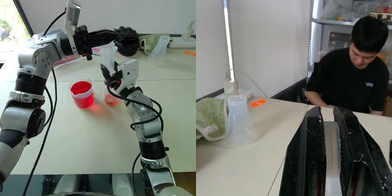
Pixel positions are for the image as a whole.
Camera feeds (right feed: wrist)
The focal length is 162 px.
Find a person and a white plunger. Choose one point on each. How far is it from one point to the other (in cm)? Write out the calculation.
Person: at (355, 79), depth ≈ 97.3 cm
White plunger: at (331, 154), depth ≈ 7.8 cm
Offset across the image ≈ 29.2 cm
Depth offset = 97.3 - 7.8 = 89.5 cm
Distance = √(offset across the image² + depth offset²) = √(29.2² + 89.5²) = 94.1 cm
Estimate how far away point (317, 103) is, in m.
1.007
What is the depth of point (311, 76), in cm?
102.9
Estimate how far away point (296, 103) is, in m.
0.752
